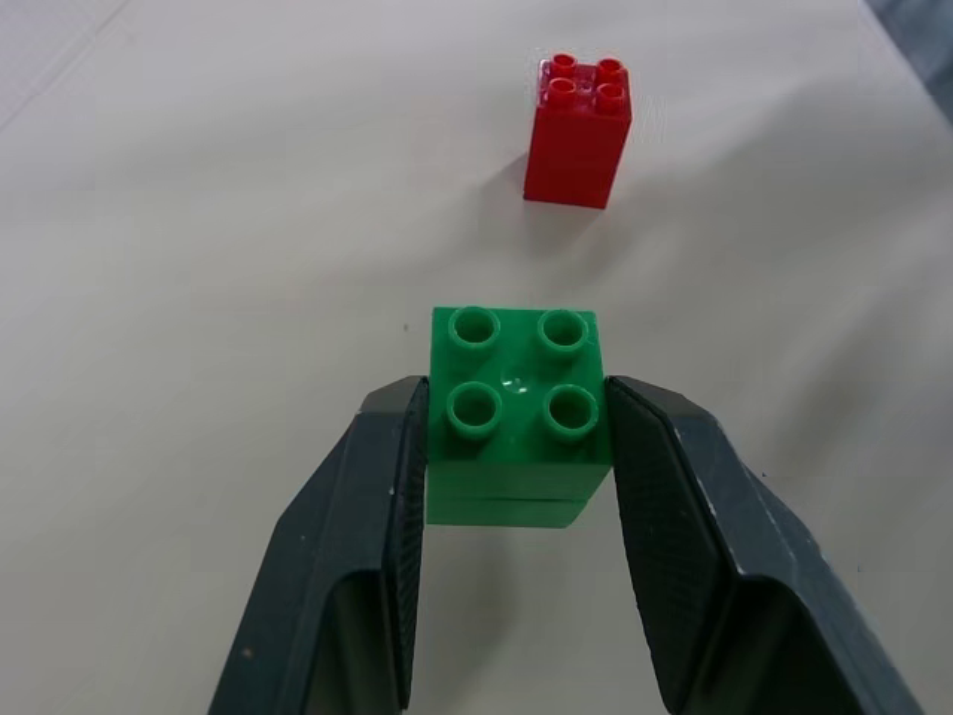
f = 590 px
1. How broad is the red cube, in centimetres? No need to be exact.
3 cm.
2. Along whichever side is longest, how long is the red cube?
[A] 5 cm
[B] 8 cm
A
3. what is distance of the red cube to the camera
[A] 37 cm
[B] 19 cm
B
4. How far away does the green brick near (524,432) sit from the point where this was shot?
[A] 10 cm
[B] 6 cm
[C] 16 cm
A
